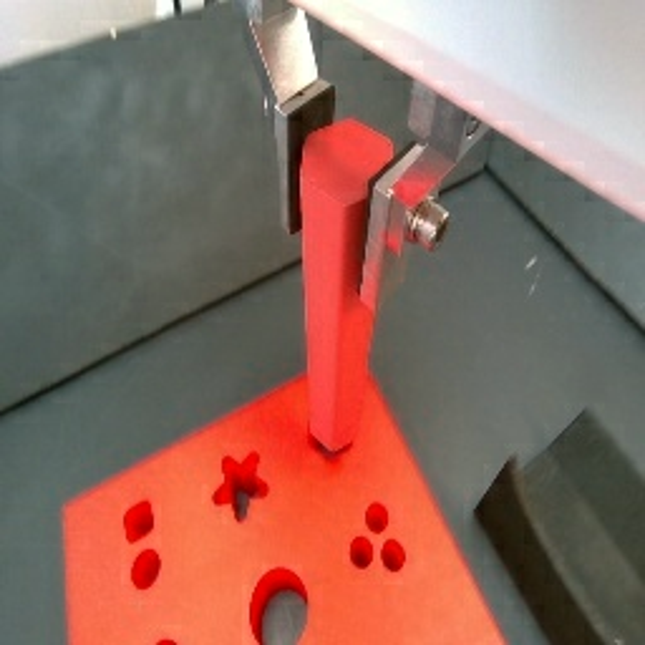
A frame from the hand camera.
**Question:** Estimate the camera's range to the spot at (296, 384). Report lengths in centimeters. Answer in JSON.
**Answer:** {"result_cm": 31}

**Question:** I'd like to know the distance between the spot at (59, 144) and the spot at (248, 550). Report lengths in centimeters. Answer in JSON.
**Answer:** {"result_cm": 31}

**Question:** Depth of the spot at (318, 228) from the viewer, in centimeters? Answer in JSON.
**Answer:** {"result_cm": 14}

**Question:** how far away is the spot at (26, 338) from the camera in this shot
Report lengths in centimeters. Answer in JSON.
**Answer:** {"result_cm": 35}

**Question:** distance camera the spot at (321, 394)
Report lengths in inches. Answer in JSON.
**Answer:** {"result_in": 8}

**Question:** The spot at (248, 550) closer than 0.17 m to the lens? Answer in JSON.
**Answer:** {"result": false}

